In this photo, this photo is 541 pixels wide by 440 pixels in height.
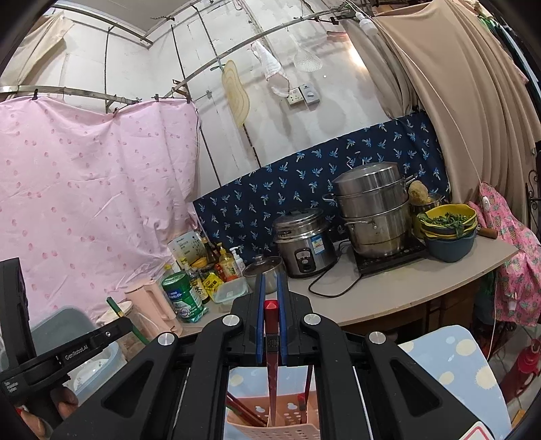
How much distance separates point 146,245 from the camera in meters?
0.85

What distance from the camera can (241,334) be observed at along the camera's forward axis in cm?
7.3

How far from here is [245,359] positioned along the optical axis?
6.4cm

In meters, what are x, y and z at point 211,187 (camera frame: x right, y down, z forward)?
(-0.392, -0.256, 1.298)

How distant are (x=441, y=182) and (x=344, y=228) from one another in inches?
22.95

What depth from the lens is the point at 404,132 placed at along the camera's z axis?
0.82 m

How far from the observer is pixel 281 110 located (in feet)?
3.54

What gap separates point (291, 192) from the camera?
107.6cm

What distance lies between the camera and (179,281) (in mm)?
782

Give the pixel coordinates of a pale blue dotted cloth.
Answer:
(452, 359)

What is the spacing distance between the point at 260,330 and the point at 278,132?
1.20 m

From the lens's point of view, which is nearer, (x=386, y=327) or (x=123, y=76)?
(x=386, y=327)

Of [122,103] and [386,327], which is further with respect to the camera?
[122,103]

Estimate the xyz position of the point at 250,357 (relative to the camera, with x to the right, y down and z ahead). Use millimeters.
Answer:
(-8, 46, 64)

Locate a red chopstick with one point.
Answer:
(271, 318)

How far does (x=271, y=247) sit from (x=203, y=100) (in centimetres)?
106.8

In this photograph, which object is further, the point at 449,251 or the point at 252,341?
the point at 449,251

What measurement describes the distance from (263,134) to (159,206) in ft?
2.33

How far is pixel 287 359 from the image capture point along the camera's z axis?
6.4cm
